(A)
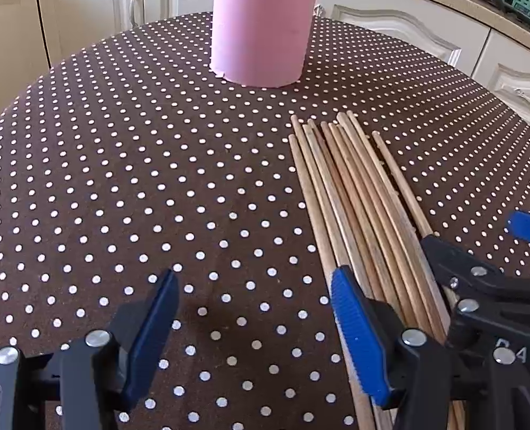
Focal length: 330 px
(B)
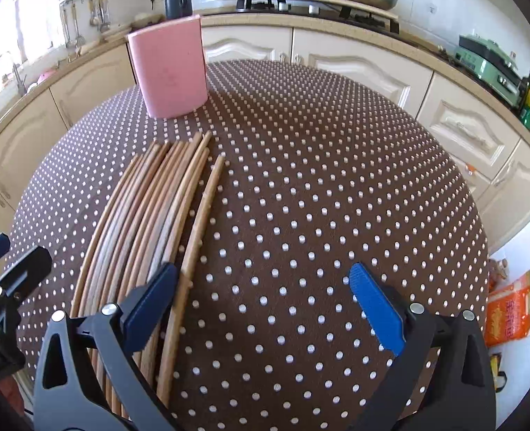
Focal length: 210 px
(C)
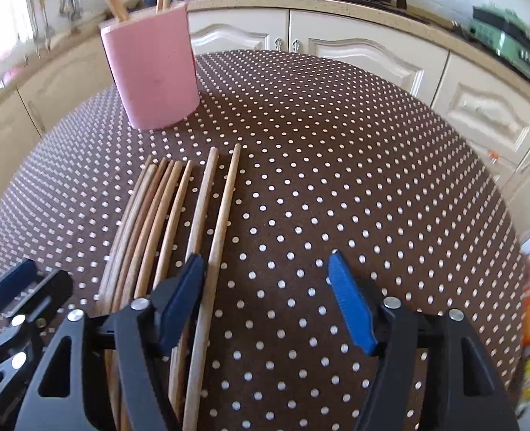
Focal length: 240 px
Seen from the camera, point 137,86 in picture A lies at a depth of 23.0 centimetres.
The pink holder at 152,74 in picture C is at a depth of 15.9 centimetres.
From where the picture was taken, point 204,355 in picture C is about 10.0 centimetres away.
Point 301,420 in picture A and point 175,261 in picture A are 8.7 centimetres apart.
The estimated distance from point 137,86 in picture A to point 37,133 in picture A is 8.9 centimetres.
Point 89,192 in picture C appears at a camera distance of 15.9 centimetres.
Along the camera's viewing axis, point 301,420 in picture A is 10.6 centimetres out.
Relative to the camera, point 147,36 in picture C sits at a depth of 12.9 centimetres.
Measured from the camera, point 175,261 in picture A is 14.2 centimetres away.
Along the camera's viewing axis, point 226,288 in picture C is 12.2 centimetres out.
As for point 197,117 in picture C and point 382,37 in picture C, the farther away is point 382,37 in picture C.
